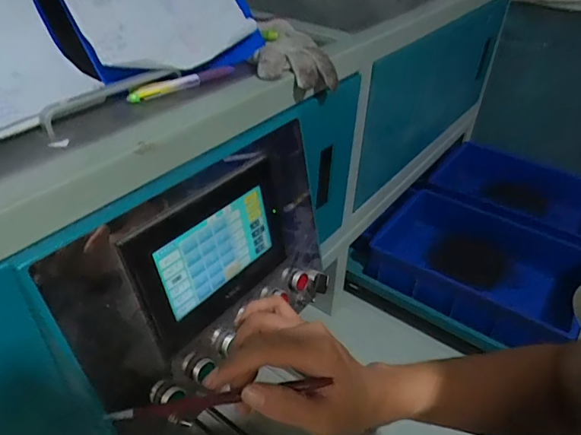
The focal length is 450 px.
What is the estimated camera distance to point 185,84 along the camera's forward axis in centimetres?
52.2

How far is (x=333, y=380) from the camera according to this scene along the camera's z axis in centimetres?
31.1

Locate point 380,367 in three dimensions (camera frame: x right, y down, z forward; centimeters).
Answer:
(7.2, 12.1, 36.5)

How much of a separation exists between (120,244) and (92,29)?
246 millimetres

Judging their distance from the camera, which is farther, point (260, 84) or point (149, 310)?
point (260, 84)

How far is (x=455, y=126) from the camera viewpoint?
1219mm

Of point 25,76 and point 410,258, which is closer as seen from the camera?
point 25,76

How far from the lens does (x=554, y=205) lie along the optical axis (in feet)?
3.589

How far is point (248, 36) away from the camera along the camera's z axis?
583 millimetres

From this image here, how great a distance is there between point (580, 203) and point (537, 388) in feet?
3.006

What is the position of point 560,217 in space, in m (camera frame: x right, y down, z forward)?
(0.640, 0.001, 1.077)

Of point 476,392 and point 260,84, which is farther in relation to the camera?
point 260,84

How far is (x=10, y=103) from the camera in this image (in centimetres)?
43.2

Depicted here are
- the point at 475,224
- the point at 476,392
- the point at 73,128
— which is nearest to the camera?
the point at 476,392

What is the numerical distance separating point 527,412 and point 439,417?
7.8cm

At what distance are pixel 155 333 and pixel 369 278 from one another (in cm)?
58.5

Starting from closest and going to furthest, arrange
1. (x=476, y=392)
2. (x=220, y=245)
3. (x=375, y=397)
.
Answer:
1. (x=375, y=397)
2. (x=476, y=392)
3. (x=220, y=245)

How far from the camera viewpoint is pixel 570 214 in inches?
42.90

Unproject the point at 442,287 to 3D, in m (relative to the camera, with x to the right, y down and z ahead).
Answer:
(0.294, 0.134, 0.878)

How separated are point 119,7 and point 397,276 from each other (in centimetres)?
68.0

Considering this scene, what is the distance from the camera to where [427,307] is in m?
0.905

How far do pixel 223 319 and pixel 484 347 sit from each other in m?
0.576

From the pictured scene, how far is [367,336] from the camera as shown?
0.977 meters
